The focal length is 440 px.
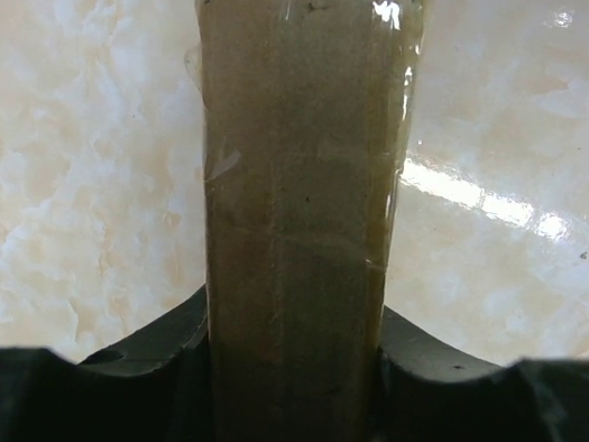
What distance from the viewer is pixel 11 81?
211 millimetres

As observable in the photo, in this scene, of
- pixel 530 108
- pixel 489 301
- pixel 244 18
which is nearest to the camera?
pixel 244 18

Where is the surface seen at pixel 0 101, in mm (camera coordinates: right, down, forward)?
(-149, -61, 215)

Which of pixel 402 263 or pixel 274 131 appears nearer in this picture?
pixel 274 131

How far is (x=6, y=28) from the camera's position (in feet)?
0.67

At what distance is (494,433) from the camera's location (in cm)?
3.8

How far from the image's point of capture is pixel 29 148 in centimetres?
22.0

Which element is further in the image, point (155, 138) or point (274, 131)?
point (155, 138)

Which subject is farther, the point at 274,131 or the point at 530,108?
the point at 530,108

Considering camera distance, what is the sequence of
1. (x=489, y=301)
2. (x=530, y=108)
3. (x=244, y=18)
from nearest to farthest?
(x=244, y=18), (x=530, y=108), (x=489, y=301)

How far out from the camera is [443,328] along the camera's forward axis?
216 mm

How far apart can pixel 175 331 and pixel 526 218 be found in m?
0.17

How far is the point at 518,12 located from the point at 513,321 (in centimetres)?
13.6

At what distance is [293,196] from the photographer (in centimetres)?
7.3

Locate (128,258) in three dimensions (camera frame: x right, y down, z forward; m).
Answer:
(-0.088, 0.020, 0.229)

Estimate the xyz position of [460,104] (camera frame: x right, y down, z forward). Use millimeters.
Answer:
(70, -49, 187)

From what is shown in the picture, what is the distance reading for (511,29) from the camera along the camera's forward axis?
0.581ft

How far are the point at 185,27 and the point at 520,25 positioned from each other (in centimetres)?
14.0

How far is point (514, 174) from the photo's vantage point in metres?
0.19

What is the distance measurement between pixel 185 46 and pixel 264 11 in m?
0.15

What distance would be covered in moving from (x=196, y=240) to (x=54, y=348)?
0.385 feet

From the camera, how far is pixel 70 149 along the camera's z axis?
217 millimetres

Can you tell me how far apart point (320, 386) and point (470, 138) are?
0.14 meters
